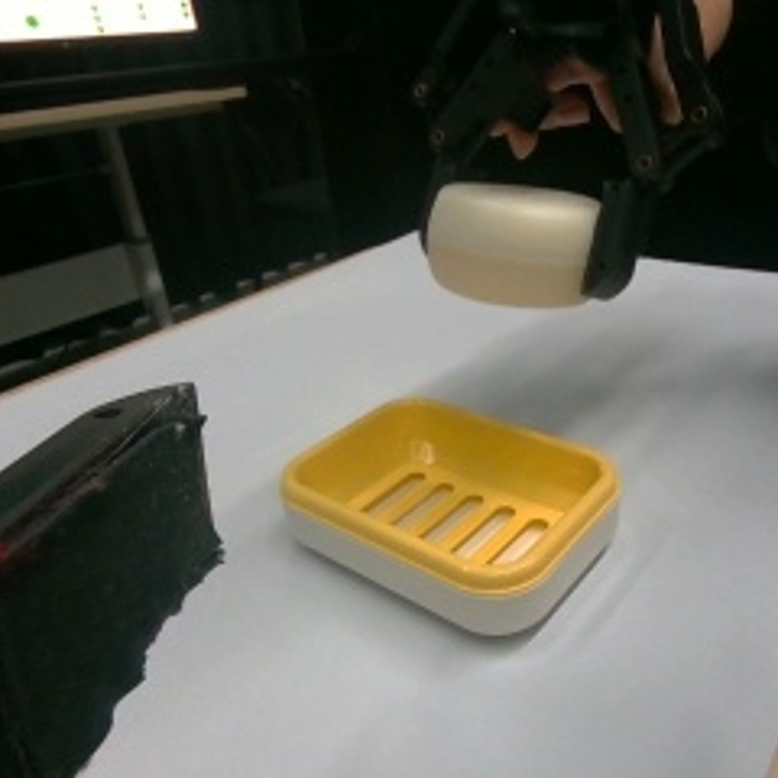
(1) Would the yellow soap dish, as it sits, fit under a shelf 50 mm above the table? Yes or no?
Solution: Yes
